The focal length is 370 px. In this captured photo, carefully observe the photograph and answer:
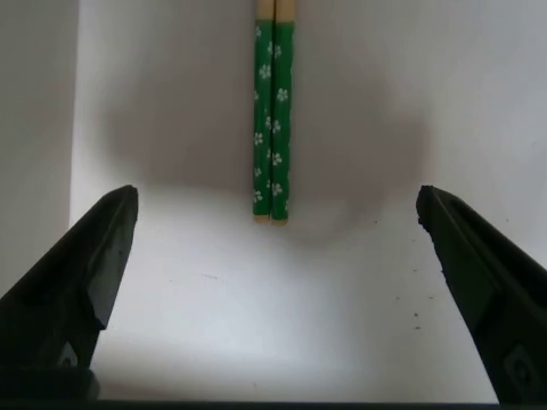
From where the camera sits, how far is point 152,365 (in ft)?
0.573

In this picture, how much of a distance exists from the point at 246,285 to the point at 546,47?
148 millimetres

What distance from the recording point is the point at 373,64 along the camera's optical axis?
0.468 ft

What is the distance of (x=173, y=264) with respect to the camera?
0.529ft

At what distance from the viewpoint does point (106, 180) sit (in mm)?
149

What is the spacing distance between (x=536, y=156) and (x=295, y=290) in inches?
4.39

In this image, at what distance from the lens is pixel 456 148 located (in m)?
0.153

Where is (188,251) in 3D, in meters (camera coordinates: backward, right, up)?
(-0.160, -0.036, -0.020)

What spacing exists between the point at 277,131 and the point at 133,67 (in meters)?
0.059

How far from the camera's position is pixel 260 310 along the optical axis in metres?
0.168

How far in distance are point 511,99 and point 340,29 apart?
72 millimetres

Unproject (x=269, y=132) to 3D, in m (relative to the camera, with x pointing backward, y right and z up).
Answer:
(-0.145, -0.002, 0.028)

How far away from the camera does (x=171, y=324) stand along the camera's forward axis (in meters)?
0.169

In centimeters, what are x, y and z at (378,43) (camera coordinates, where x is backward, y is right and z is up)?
(-14.1, 3.9, 6.0)

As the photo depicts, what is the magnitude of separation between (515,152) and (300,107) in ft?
0.289

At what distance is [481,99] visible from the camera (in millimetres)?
148

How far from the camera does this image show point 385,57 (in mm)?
142

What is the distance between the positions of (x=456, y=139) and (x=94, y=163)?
5.68 inches
